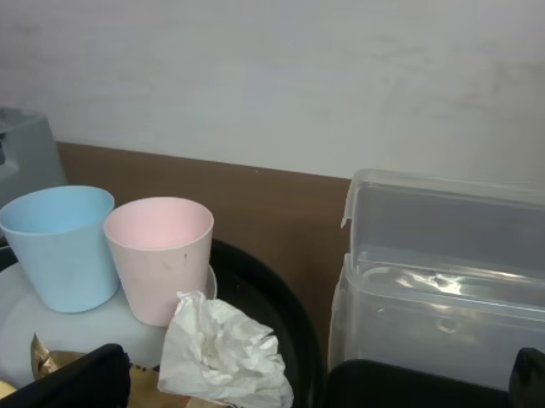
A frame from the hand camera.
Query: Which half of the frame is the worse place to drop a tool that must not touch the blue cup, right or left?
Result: left
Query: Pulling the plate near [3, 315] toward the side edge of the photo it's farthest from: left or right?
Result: right
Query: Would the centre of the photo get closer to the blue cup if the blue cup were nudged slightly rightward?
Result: yes
